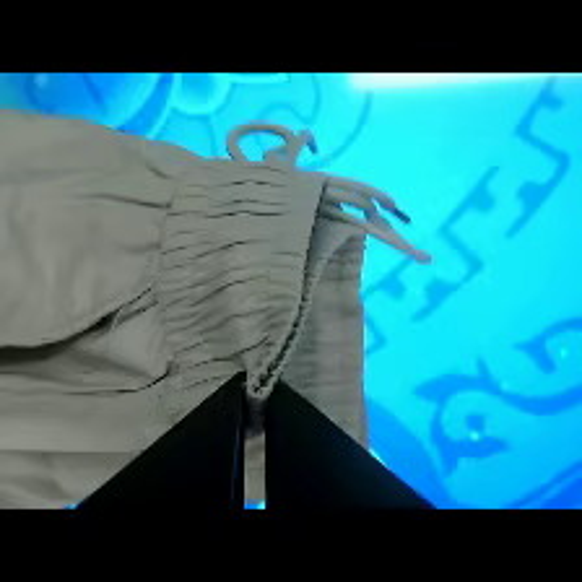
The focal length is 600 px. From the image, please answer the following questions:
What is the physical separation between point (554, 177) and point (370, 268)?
10.6 cm

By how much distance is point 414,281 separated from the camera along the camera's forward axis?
339 mm

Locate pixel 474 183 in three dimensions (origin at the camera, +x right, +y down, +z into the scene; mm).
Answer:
(122, -77, 328)

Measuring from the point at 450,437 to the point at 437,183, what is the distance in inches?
5.68

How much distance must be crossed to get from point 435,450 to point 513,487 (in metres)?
0.04

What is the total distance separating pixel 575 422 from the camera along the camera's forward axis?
32.3 cm

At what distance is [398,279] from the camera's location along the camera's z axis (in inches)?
13.44

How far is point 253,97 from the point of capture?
0.35 metres

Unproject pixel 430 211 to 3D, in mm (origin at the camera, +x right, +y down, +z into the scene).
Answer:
(100, -63, 334)

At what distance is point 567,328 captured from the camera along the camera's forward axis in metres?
0.32

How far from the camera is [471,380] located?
335 mm

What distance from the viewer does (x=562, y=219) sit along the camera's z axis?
318 millimetres

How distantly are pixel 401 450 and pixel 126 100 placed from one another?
274 millimetres

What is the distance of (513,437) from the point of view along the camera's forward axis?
1.087 ft

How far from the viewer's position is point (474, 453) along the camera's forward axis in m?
0.34

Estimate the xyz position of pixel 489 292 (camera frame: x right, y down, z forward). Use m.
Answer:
(0.131, -0.017, 0.329)

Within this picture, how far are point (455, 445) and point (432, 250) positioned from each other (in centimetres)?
11.2

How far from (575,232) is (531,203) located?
0.088 ft
